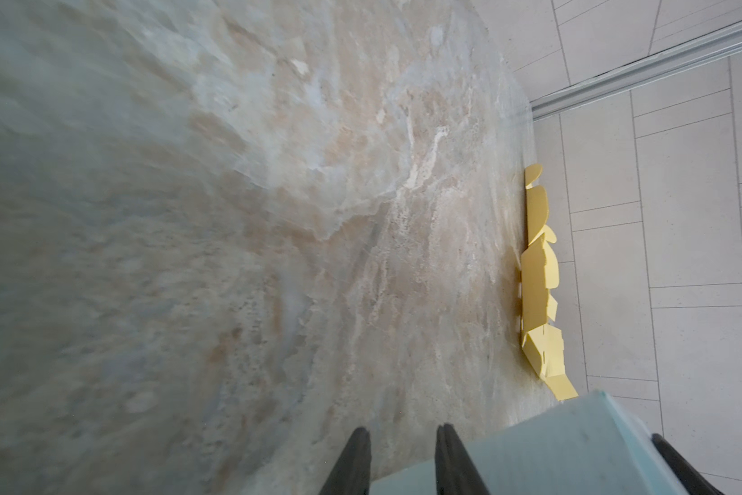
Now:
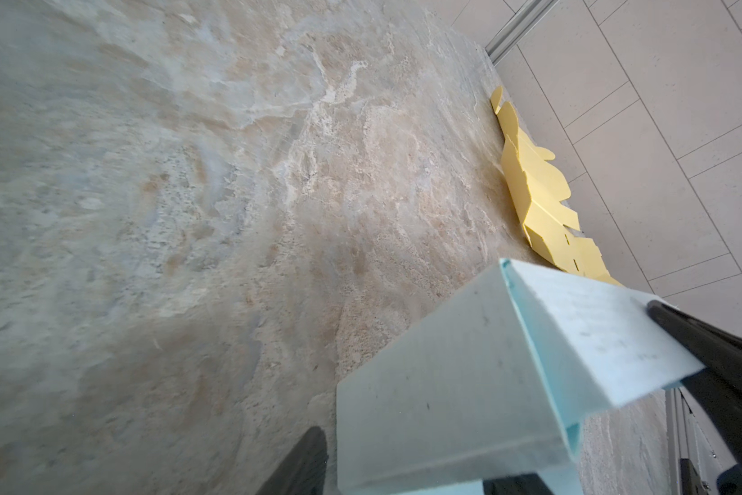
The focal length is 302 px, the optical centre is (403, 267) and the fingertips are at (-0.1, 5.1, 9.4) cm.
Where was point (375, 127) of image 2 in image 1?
[440, 217]
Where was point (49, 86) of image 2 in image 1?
[114, 198]
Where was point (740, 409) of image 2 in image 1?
out of view
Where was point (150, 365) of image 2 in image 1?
out of view
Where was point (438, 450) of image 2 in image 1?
out of view
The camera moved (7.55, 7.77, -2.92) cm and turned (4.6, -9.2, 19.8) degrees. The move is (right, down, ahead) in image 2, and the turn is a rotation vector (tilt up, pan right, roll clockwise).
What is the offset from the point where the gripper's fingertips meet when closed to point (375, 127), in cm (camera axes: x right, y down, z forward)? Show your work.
Match in image 1: (440, 217)
Lens distortion: small
Without the rotation = (440, 217) rotated by (-4.6, 9.2, -19.8) degrees = (473, 222)
Parallax in x = 473 - 375 = 98 px
Pixels from centre = 473 - 403 = 70 px
Depth = (focal length * move right - pixels from centre * move ahead) / parallax = (302 * 7.55 - 70 * (-2.92)) / 98 = (2280.1 - (-204.4)) / 98 = 2484.5 / 98 = 25.4 cm
Right of the camera ≈ -2.3 cm
Down from the camera ≈ -11.0 cm
From the fingertips = (right, down, depth) - fingertips = (-2.3, -11.0, 25.4) - (-0.1, 5.1, 9.4) = (-2.2, -16.1, 16.0) cm
Is that point where the fingertips would close? no
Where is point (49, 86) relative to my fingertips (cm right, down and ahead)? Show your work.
Match in image 1: (114, 198)
Lens distortion: small
Without the rotation = (114, 198) rotated by (-4.6, 9.2, -19.8) degrees = (194, 311)
Parallax in y = 311 - 86 = 225 px
Pixels from centre = 311 - 267 = 44 px
Depth = (focal length * move down - pixels from centre * move ahead) / parallax = (302 * 7.77 - 44 * (-2.92)) / 225 = (2346.54 - (-128.48)) / 225 = 2475.02 / 225 = 11.0 cm
Right of the camera ≈ -12.9 cm
Down from the camera ≈ -6.2 cm
From the fingertips = (right, down, depth) - fingertips = (-12.9, -6.2, 11.0) - (-0.1, 5.1, 9.4) = (-12.8, -11.3, 1.6) cm
Is that point where the fingertips would close? no
